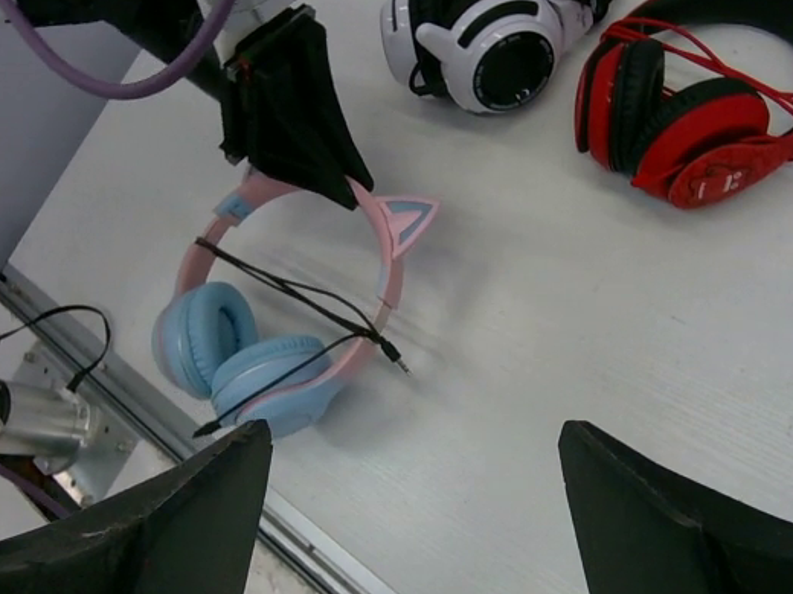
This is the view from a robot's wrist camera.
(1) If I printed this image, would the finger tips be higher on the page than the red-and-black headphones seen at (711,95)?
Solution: No
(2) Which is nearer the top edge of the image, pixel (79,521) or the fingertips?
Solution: The fingertips
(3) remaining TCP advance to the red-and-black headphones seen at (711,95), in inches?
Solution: ~10.4 inches
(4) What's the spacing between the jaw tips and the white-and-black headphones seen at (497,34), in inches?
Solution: ~14.6 inches
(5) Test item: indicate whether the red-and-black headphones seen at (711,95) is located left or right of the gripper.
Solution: Right
